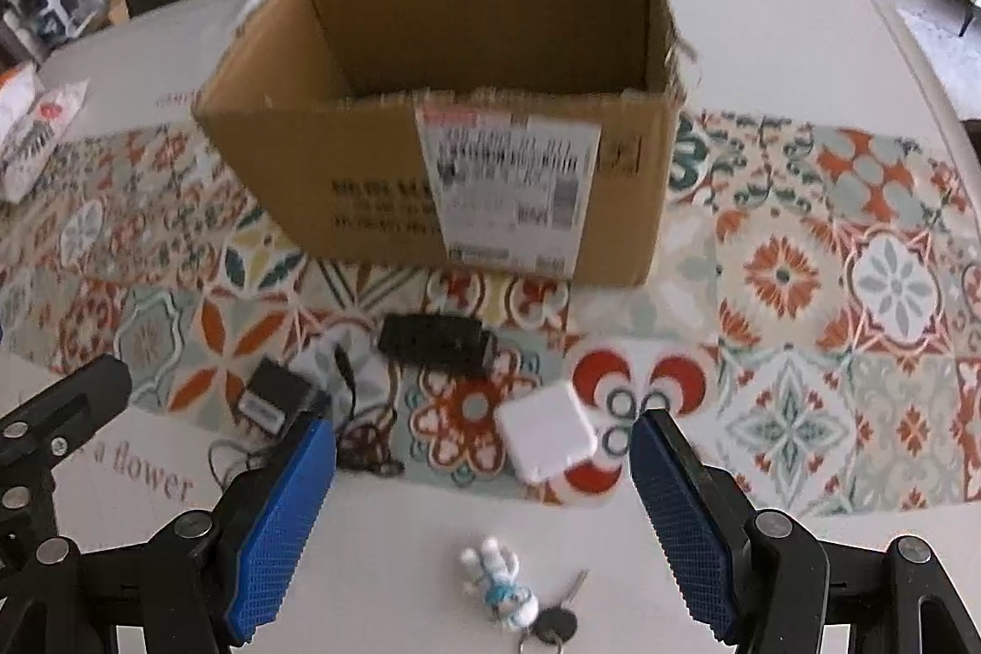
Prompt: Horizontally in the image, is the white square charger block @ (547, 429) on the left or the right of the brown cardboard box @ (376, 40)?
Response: Right

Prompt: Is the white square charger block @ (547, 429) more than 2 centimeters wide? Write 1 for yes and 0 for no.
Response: 1

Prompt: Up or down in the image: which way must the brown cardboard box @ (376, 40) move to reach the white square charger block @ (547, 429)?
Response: Down

